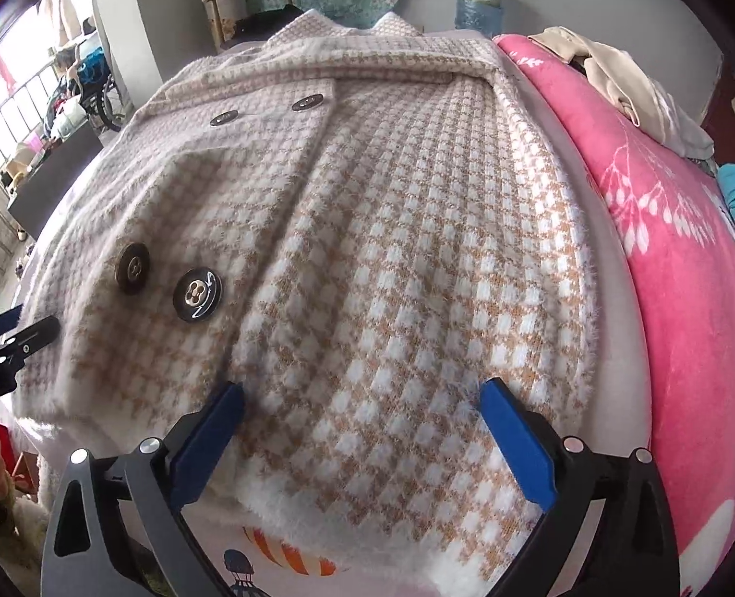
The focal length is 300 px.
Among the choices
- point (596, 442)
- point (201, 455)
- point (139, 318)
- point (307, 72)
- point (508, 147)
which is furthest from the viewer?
point (307, 72)

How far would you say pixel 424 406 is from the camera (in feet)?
0.340

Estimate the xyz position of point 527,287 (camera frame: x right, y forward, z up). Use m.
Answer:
(0.072, 0.119, 0.005)

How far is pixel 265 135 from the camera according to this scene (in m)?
0.178

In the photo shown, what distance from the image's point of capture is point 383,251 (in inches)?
5.27

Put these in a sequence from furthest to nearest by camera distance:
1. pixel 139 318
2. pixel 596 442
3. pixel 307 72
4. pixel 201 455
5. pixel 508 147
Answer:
1. pixel 307 72
2. pixel 508 147
3. pixel 139 318
4. pixel 596 442
5. pixel 201 455

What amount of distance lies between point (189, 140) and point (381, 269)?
0.192 meters

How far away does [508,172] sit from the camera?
15.9 cm

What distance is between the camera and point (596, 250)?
0.140 meters

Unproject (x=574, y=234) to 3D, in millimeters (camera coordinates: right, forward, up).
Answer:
(109, 125, 34)

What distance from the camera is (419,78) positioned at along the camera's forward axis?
0.230 metres

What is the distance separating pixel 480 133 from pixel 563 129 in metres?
0.124

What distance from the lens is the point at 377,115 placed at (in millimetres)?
194

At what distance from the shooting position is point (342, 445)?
97 millimetres

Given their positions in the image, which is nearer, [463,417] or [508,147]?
[463,417]

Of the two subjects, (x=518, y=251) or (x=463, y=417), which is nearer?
(x=463, y=417)

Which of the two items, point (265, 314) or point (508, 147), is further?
point (508, 147)

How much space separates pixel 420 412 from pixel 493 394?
0.092 feet

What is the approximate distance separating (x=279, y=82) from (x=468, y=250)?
0.243 metres

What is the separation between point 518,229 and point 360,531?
0.514ft

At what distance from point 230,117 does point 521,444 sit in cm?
28.7

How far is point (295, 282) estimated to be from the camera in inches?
4.67

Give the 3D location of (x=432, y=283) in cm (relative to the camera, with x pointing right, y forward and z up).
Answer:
(2.8, 12.6, 0.6)
